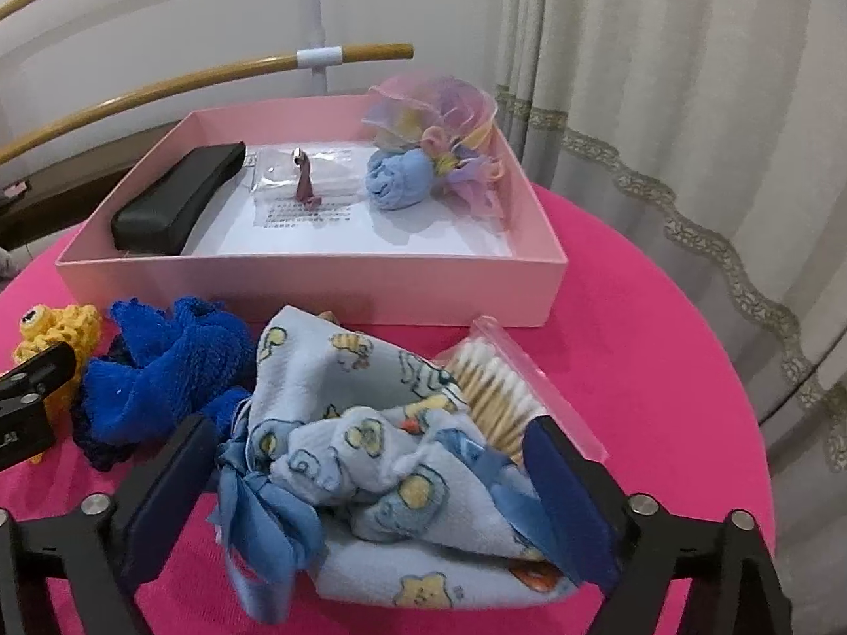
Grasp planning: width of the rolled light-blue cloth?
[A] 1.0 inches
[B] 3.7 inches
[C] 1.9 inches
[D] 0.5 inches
[C]
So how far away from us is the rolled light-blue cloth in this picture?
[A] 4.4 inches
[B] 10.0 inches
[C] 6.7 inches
[B]
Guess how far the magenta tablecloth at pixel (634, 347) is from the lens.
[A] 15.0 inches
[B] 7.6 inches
[B]
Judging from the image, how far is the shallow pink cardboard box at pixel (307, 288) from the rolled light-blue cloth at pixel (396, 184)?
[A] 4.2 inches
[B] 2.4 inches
[A]
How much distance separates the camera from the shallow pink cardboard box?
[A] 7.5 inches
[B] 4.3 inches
[A]
